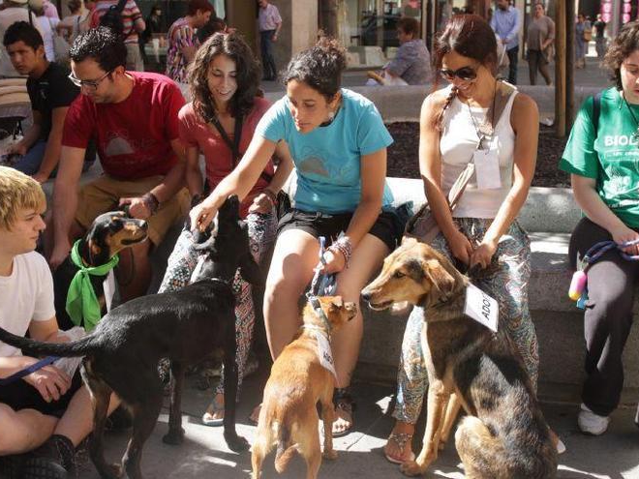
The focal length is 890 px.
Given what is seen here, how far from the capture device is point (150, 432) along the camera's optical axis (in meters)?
3.37

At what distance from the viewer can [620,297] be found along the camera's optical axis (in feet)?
12.4

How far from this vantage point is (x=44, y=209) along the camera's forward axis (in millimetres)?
3394

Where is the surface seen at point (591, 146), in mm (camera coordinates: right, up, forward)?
(1262, 432, 4116)

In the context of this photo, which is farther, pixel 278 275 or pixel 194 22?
pixel 194 22

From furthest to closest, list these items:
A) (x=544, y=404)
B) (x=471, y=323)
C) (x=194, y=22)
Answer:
(x=194, y=22), (x=544, y=404), (x=471, y=323)

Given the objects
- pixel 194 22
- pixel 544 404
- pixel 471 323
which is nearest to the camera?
pixel 471 323

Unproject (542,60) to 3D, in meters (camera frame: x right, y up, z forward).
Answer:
(4.63, 3.72, 18.39)

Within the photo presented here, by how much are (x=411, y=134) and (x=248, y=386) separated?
465 centimetres

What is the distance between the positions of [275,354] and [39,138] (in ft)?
9.21

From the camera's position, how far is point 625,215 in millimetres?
4049

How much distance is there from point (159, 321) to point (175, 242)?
1.52 m

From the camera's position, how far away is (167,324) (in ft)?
11.2

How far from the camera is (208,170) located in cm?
472

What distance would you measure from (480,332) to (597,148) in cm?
116

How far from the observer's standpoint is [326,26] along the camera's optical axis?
932 centimetres

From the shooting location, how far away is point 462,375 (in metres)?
3.53

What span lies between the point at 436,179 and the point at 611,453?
1434mm

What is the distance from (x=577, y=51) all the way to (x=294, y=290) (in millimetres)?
24721

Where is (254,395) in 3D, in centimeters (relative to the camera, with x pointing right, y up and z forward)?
(-33, -78, 444)

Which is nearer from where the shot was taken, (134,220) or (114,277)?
(134,220)

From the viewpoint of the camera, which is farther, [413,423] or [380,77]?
[380,77]

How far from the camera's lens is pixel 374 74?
10874 mm
